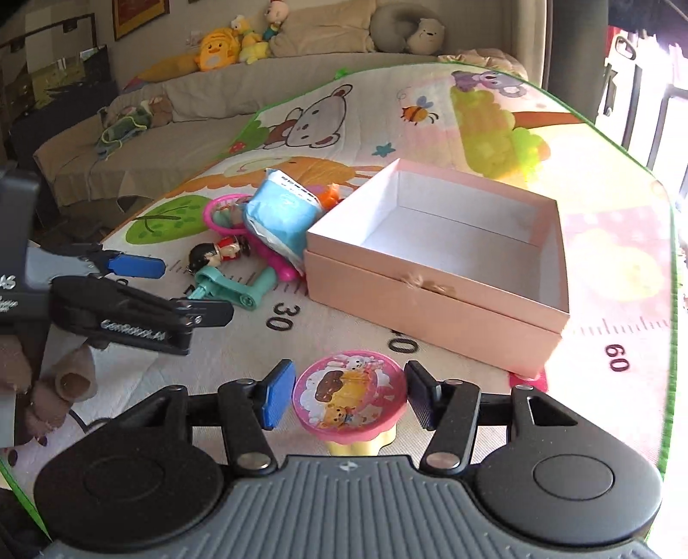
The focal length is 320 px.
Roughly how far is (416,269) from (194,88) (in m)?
1.783

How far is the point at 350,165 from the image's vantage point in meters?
0.555

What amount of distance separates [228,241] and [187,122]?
1.541 metres

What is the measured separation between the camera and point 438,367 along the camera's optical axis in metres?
0.226

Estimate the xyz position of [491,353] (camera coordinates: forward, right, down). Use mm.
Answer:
(216, 104, 46)

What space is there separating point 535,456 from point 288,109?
94.9cm

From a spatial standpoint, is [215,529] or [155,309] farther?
[155,309]

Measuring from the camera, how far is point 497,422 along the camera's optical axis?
82 mm

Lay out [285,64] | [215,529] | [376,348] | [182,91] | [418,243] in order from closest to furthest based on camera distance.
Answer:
1. [215,529]
2. [376,348]
3. [418,243]
4. [285,64]
5. [182,91]

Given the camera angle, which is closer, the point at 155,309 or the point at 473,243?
the point at 155,309

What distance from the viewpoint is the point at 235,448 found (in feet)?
0.195

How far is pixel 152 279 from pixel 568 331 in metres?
0.422

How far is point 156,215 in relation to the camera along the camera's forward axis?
16.47 inches

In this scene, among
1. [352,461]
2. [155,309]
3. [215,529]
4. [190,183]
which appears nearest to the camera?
[215,529]

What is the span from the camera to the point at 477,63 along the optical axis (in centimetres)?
61.8

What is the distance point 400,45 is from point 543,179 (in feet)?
3.401

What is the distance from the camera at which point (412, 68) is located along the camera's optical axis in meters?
0.624

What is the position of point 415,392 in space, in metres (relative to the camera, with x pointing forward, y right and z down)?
(0.110, 0.024, 0.037)

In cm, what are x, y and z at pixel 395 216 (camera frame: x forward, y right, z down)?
(38.5, 5.7, -9.0)

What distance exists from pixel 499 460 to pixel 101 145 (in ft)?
6.314

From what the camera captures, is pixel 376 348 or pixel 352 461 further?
pixel 376 348

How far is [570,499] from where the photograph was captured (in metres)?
0.038

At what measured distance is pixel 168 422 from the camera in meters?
0.065
